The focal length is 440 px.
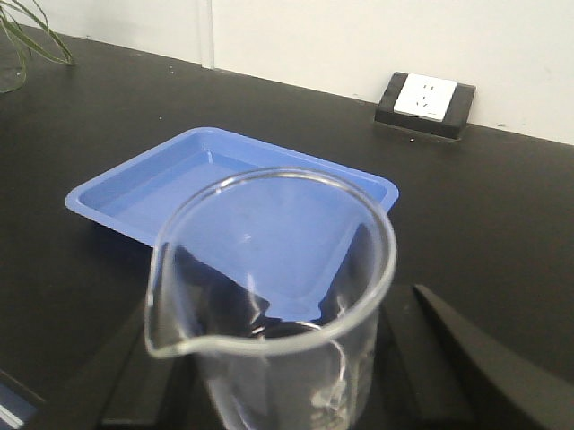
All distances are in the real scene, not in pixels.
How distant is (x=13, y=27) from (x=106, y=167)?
0.519m

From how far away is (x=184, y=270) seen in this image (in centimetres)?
11.0

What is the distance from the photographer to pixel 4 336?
15.09 inches

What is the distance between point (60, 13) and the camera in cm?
119.8

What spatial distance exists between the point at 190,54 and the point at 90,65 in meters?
0.224

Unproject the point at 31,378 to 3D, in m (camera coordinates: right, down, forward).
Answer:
(-0.202, 0.141, 0.351)

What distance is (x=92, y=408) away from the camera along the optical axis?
7.1 cm

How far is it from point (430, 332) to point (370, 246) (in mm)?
25

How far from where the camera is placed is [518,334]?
40.5 cm

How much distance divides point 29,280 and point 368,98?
67.1 cm

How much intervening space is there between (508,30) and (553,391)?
2.554 ft

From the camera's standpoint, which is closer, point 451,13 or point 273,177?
point 273,177

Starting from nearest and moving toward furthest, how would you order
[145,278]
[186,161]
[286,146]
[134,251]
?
1. [145,278]
2. [134,251]
3. [186,161]
4. [286,146]

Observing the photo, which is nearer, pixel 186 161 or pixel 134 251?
pixel 134 251

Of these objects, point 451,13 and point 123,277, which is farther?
point 451,13

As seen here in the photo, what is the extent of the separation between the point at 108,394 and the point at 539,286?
48.6cm

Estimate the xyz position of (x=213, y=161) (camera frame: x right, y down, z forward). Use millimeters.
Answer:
(-110, -56, 652)

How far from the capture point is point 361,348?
9.7 cm

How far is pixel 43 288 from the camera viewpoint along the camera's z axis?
43.3 cm

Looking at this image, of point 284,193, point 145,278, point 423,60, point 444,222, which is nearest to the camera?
point 284,193

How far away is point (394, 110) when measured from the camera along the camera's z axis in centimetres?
77.9

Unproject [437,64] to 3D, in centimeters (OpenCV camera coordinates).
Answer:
(26.6, -24.2, 79.2)

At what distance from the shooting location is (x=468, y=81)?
0.780m
